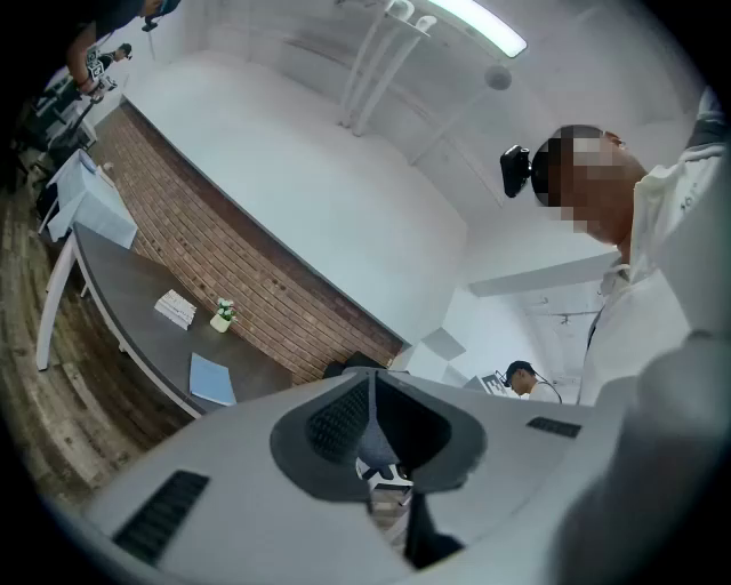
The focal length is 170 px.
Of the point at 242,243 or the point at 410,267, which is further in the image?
the point at 410,267

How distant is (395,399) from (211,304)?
4.442 ft

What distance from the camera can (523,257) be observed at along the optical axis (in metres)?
1.07

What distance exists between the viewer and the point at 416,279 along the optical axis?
146.0cm

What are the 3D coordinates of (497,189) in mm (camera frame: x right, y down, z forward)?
(1447, -1133, 1502)

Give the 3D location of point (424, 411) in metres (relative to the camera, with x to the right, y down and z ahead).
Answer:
(0.024, 0.053, 0.063)

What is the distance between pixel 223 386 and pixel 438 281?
5.465ft

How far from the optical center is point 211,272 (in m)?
0.94

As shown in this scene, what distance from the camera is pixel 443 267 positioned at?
5.354ft

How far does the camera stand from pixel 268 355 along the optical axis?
103.9cm

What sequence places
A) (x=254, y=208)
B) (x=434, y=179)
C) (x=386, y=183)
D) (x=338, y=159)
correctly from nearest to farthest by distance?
(x=254, y=208) → (x=338, y=159) → (x=386, y=183) → (x=434, y=179)

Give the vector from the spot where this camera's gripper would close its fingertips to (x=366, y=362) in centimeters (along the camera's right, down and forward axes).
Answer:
(-2.6, 48.3, 109.3)

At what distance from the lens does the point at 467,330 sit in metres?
1.35

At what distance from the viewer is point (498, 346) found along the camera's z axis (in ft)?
6.28

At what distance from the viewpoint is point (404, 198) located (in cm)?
155.4

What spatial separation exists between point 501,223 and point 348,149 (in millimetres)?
1739

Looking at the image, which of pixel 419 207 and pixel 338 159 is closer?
pixel 338 159

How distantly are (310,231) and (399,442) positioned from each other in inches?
48.85

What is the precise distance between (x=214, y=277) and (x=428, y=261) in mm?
1743

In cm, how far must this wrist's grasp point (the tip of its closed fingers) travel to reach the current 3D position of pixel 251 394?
69.7

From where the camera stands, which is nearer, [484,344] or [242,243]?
[242,243]

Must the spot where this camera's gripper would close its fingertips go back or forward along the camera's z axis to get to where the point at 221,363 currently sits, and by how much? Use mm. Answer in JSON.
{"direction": "forward", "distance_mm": 426}

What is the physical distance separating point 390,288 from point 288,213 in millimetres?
935

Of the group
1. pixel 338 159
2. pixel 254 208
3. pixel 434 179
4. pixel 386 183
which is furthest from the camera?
pixel 434 179

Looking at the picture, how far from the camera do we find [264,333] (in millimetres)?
1049

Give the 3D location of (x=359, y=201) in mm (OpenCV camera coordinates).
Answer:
(-76, -729, 1329)

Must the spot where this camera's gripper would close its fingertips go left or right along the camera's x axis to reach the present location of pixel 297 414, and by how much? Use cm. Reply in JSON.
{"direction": "left", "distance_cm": 3.6}
